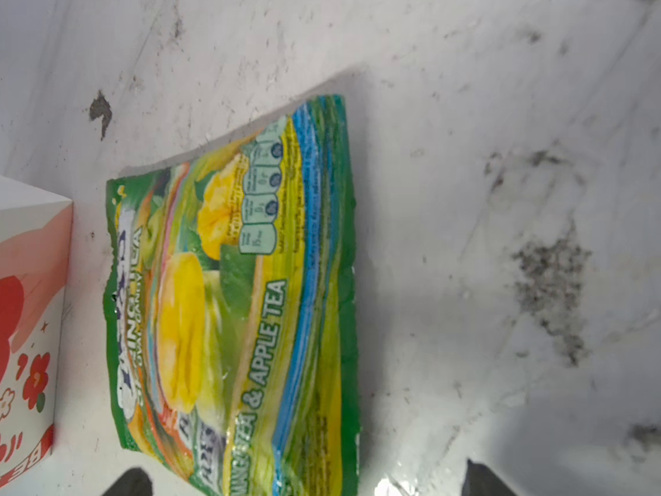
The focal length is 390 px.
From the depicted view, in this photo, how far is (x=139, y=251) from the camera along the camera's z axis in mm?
160

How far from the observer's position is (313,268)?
4.43 inches

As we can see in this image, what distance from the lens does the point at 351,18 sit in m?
0.128

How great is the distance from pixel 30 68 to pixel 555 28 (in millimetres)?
385

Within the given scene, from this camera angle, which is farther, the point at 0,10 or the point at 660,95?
the point at 0,10

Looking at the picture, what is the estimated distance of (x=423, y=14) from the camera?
11.4 cm

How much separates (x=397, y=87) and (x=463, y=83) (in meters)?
0.019

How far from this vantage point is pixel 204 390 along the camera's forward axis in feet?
0.394

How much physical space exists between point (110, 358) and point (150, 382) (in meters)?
0.078

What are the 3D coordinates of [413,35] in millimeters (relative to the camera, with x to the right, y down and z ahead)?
(23, -56, 116)

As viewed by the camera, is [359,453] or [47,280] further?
[47,280]

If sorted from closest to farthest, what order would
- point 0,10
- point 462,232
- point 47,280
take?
point 462,232, point 47,280, point 0,10

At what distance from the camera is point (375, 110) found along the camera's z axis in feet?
0.404

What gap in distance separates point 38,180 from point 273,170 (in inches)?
11.78

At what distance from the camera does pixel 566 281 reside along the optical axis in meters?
0.095

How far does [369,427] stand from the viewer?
12.5 centimetres

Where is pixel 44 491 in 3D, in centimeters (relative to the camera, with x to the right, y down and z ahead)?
(-25.2, 20.1, 32.0)

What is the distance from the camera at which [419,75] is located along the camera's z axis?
0.115 meters

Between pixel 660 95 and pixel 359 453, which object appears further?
pixel 359 453

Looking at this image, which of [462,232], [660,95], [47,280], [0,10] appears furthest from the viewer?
[0,10]

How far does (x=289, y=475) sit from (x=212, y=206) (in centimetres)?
7.9

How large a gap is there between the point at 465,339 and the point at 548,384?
2.1 cm

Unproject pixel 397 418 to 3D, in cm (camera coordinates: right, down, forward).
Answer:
(2.0, 4.8, 12.0)
